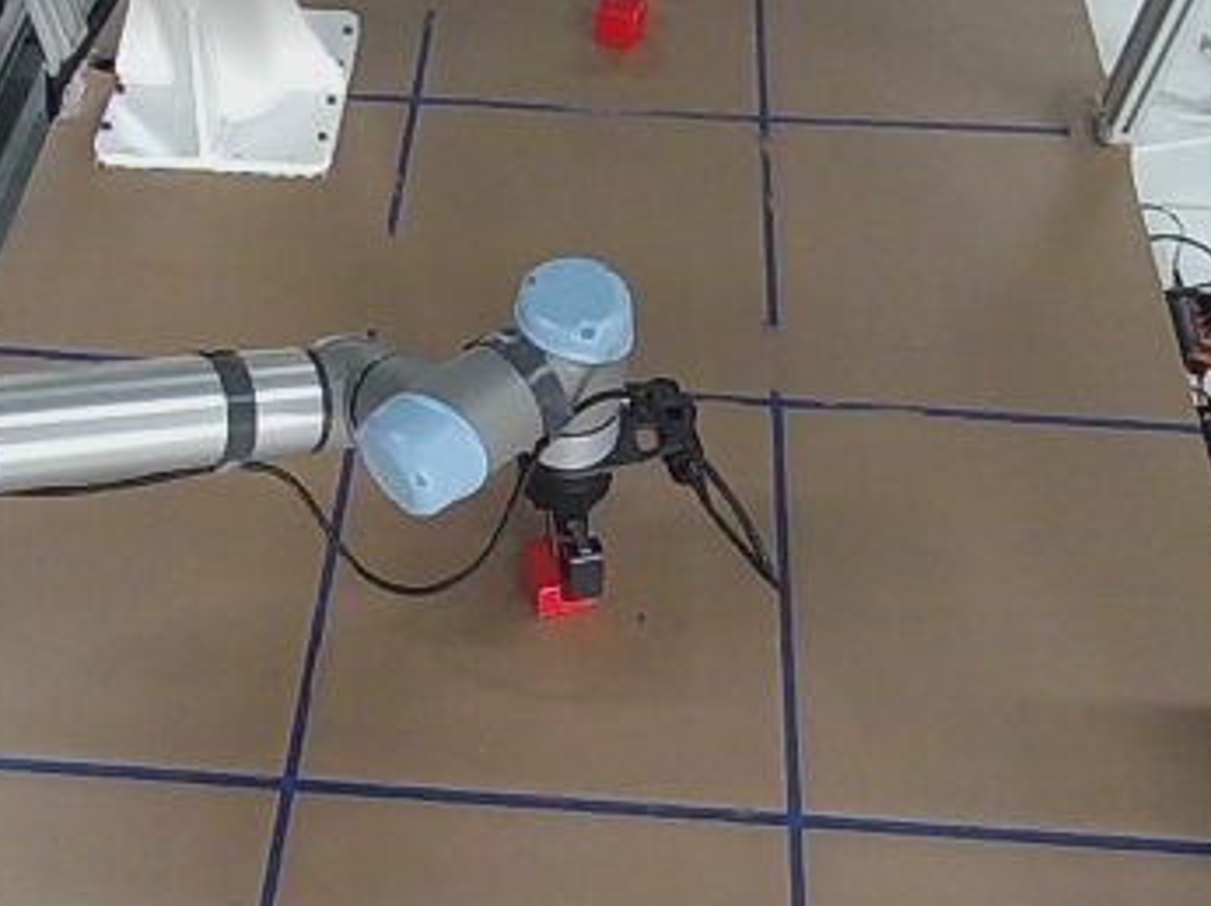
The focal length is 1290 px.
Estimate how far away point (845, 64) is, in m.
1.521
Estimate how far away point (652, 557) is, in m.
1.145
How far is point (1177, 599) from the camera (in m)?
1.117
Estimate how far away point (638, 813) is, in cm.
100.8
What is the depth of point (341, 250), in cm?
134.8
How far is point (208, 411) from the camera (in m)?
0.829
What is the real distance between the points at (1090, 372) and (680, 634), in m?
0.505
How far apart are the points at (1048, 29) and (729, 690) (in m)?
0.971
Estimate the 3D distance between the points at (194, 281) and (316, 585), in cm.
38.4
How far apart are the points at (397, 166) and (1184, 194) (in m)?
0.939
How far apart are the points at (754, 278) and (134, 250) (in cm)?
64.5
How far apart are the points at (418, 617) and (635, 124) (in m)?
0.652
